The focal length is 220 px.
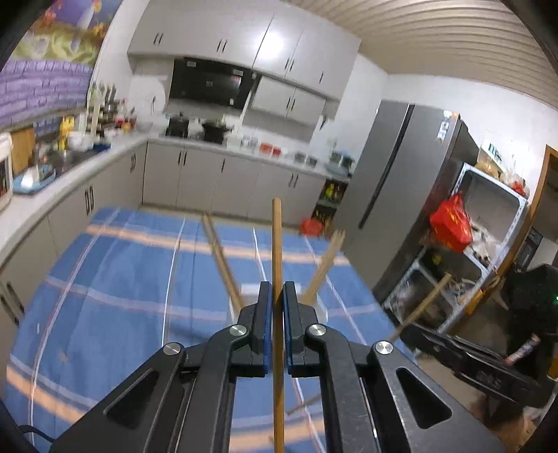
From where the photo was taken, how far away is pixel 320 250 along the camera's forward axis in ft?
2.331

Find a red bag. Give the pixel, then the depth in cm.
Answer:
(450, 223), 91.2 cm

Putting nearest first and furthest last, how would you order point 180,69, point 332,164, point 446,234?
point 446,234 → point 180,69 → point 332,164

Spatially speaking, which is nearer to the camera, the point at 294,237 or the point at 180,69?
the point at 294,237

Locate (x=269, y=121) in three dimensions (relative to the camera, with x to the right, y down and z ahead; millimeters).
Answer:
(-103, -1366, 2379)

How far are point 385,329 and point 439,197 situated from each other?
51.49 inches

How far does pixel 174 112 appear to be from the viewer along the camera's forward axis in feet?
6.582

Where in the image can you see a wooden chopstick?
(277, 240)

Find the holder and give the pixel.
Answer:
(319,308)

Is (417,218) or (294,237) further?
(417,218)

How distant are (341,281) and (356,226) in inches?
55.34

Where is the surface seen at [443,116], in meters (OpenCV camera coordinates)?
(1.183, -0.830, 1.019)

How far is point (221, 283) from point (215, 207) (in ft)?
6.333

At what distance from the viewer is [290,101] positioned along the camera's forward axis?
2057mm

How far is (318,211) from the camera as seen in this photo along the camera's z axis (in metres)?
2.715

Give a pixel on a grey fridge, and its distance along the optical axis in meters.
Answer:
(401, 195), 1.423 meters

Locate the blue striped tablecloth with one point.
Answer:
[133, 279]

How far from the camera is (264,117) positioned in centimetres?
233.7

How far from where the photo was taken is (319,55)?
1.718 metres

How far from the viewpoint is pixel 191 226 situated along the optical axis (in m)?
0.594

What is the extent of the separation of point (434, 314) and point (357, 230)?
1.037 meters

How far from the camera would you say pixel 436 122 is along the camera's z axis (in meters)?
1.088
